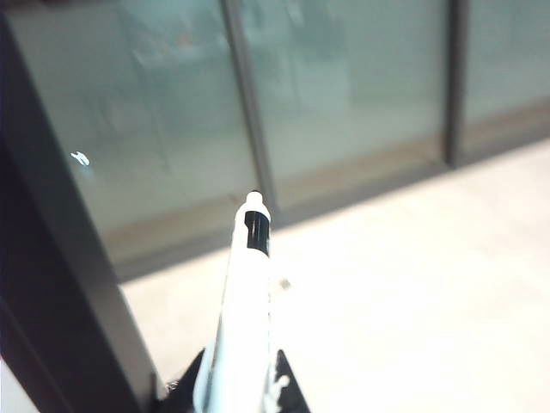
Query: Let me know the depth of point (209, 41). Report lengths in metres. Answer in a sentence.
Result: In this image, the depth of point (209, 41) is roughly 1.554 metres.
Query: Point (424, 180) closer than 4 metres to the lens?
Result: yes
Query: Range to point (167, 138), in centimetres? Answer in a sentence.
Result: The range from the camera to point (167, 138) is 166.7 centimetres.
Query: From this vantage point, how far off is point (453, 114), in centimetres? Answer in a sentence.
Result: The distance between the lens and point (453, 114) is 203.6 centimetres.
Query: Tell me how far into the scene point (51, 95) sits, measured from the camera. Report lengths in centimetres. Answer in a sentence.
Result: Seen from the camera, point (51, 95) lies at a depth of 145.5 centimetres.
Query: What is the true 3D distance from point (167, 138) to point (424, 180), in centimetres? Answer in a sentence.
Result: Point (167, 138) and point (424, 180) are 143.7 centimetres apart.
